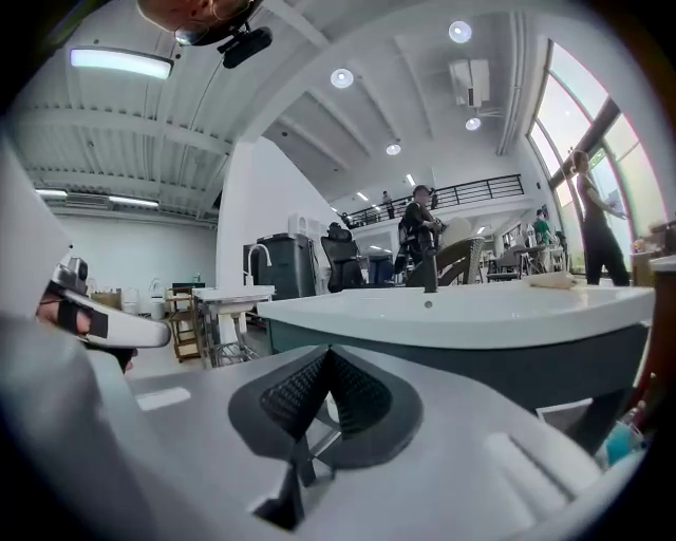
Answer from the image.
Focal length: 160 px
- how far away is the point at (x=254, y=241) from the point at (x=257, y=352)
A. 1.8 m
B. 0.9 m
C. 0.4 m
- A
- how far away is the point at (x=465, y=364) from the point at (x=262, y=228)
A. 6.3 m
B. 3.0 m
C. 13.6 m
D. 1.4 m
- B
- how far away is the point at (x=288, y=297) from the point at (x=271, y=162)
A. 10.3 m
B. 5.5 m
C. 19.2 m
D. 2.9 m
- D
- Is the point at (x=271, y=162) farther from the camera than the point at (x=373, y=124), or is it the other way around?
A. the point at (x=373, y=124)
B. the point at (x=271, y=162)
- A
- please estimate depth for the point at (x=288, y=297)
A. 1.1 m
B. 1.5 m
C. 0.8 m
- B
